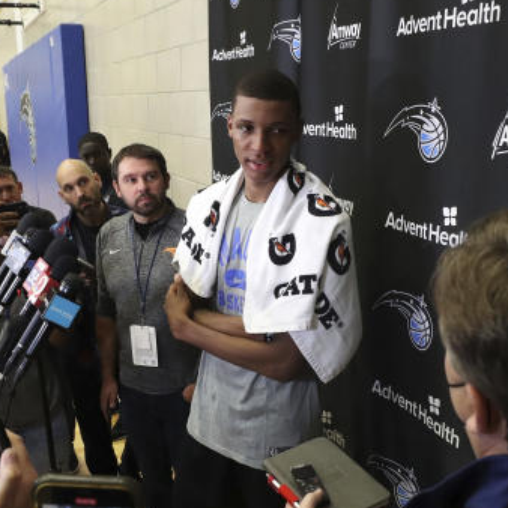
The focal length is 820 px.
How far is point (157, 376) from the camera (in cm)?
245.4
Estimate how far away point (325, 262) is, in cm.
185.8
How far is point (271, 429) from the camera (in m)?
2.041
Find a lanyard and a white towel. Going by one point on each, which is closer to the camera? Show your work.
Lanyard: pixel (139, 260), depth ~ 244.1 cm
White towel: pixel (284, 265), depth ~ 188.7 cm
Compare the depths: 188.7 < 244.1
Closer: white towel
